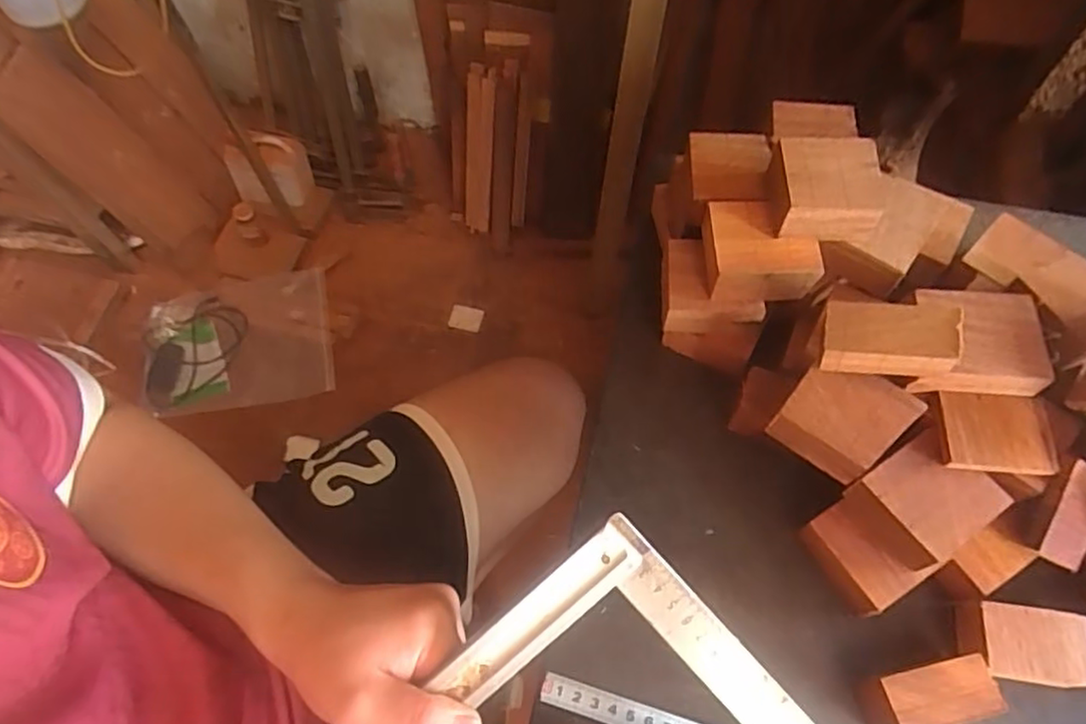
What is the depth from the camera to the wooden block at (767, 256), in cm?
40.3
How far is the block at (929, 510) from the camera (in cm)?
36.5
